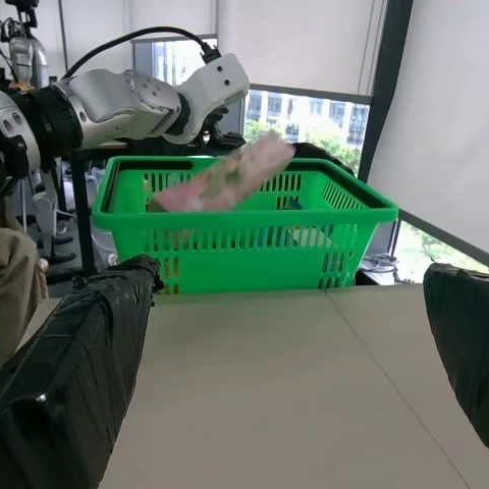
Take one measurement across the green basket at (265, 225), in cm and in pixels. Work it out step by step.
True span ≈ 36.7 cm
Endpoints: (94, 225), (379, 225)
Span in pixels = 379 - 94 = 285 px
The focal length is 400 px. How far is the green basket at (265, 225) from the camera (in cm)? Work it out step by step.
Depth = focal length * true span / span in pixels = 400 * 36.7 / 285 = 51.5 cm
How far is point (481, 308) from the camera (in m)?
0.077
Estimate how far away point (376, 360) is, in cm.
43.7
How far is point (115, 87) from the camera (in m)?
0.340
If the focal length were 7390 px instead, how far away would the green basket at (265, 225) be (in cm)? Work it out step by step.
Depth = focal length * true span / span in pixels = 7390 * 36.7 / 285 = 951.6 cm
